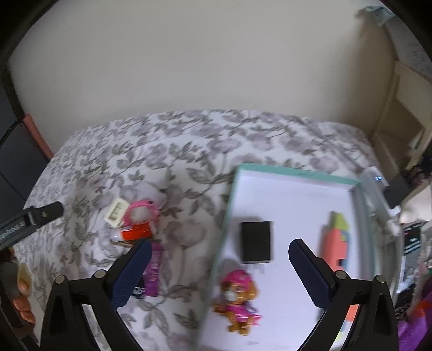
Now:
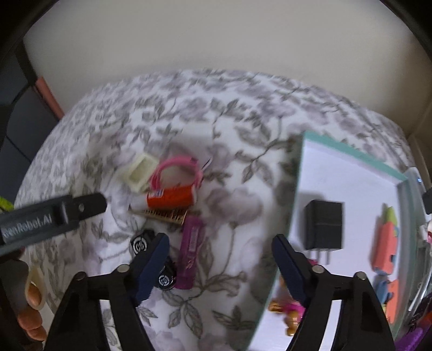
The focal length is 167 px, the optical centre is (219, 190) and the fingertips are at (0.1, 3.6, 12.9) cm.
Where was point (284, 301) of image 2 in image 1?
[224, 304]
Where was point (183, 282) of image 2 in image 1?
[149, 290]
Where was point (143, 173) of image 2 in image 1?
[119, 213]
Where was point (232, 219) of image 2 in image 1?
[182, 243]
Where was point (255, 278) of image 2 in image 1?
[202, 287]
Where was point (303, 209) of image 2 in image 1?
[238, 231]
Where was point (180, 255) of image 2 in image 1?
[146, 272]
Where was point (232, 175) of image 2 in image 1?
[183, 209]
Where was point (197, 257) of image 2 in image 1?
[159, 273]
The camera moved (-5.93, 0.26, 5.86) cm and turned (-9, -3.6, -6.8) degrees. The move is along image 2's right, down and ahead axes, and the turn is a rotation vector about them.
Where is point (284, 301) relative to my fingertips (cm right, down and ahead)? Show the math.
Same point in image 1: (224, 304)
Lens distortion: too large to triangulate
Estimated depth ~ 12.2 cm
Right of the camera ~ 6.2 cm
Down from the camera ~ 10.5 cm
From the fingertips = (right, down, depth) - fingertips = (6.2, 10.5, 12.2) - (0.1, 3.6, 12.9) = (6.1, 6.9, -0.7) cm
Is that point where the fingertips would close? no
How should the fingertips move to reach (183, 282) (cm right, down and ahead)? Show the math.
Same point in image 1: (149, 290)
Lens distortion: too large to triangulate
Estimated depth ~ 14.4 cm
Right of the camera ~ -3.6 cm
Down from the camera ~ 9.1 cm
From the fingertips = (right, down, depth) - fingertips = (-3.6, 9.1, 14.4) - (0.1, 3.6, 12.9) = (-3.7, 5.5, 1.5) cm
Is that point where the fingertips would close? no
